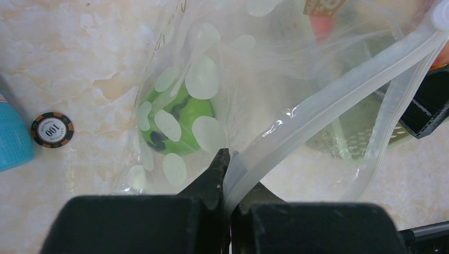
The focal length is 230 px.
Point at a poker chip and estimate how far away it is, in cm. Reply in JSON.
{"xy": [52, 126], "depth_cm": 25.0}
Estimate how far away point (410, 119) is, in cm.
22.2
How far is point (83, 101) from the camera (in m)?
0.260
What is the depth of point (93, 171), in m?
0.263
